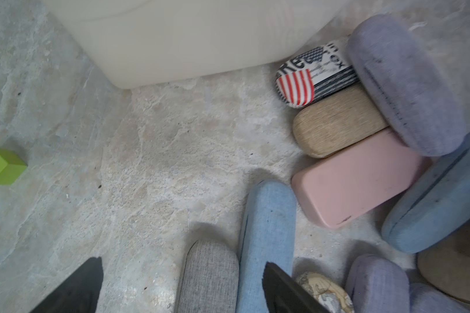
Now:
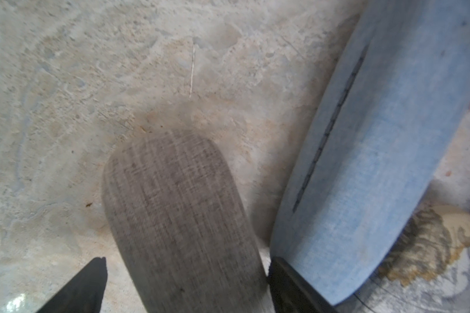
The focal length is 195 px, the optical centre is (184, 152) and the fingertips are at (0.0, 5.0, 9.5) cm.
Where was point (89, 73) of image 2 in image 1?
[147, 227]
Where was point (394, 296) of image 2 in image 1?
out of view
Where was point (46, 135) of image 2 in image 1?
[128, 255]
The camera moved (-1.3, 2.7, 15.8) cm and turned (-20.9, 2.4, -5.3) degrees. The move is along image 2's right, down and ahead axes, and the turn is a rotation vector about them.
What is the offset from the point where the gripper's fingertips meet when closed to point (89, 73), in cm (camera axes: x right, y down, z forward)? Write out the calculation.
In image 1: (147, 227)
Lens distortion: small, but non-square pixels can throw off triangulation
Depth ≈ 9.6 cm
Right of the camera ≈ -4.6 cm
Down from the camera ≈ -3.7 cm
Offset = (right, down, depth) - fingertips = (-4.6, -3.7, 9.6) - (0.0, 5.0, 9.5) = (-4.6, -8.7, 0.1) cm
Between the fingers? no
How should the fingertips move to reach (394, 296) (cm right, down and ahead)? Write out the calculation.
In image 1: out of view, so can't triangulate
Depth ≈ 10.3 cm
Right of the camera ≈ 11.2 cm
Down from the camera ≈ 7.1 cm
Offset = (right, down, depth) - fingertips = (11.2, 7.1, 10.3) - (0.0, 5.0, 9.5) = (11.2, 2.1, 0.8) cm
Between the fingers? no
